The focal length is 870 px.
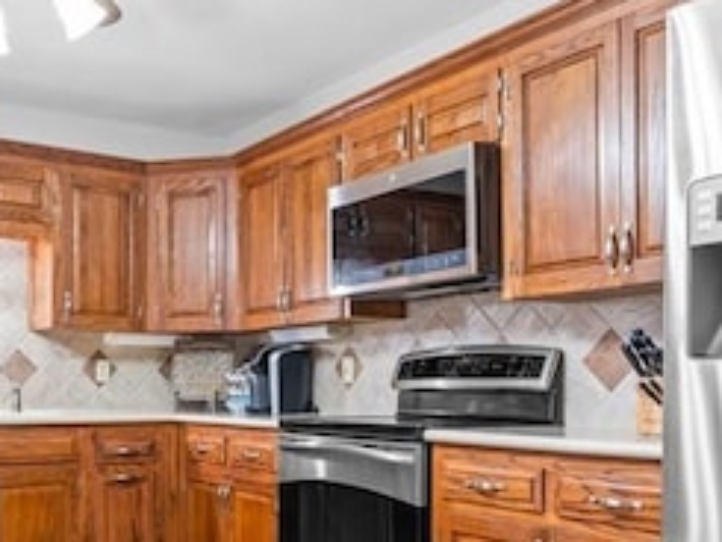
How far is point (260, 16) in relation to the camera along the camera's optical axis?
11.2 ft

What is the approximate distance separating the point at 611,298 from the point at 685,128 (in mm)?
1186

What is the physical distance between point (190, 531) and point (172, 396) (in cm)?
103

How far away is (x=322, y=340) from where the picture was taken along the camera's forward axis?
4245 mm

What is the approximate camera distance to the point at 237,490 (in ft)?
11.9

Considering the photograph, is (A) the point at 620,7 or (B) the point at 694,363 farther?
(A) the point at 620,7

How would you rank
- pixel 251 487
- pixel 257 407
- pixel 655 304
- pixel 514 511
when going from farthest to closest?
pixel 257 407
pixel 251 487
pixel 655 304
pixel 514 511

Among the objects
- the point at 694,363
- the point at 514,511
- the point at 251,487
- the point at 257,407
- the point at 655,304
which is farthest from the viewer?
the point at 257,407

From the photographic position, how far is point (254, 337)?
473 centimetres

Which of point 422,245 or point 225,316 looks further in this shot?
point 225,316

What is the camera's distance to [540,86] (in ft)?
9.91

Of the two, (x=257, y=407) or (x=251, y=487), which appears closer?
(x=251, y=487)

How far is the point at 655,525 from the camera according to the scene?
217 cm

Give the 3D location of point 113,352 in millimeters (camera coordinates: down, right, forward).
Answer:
(436, -1342, 4560)

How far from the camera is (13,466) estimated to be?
11.6 feet

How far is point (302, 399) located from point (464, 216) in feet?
4.86

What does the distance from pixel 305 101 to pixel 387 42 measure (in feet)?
2.64

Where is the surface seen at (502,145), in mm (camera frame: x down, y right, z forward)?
(-397, 444, 3124)

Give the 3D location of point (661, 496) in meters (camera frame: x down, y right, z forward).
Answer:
(0.51, 0.65, 2.03)

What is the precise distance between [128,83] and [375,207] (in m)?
1.42

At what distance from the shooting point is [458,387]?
11.1 ft

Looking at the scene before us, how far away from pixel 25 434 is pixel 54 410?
63cm

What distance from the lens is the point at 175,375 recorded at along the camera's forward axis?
4717 mm
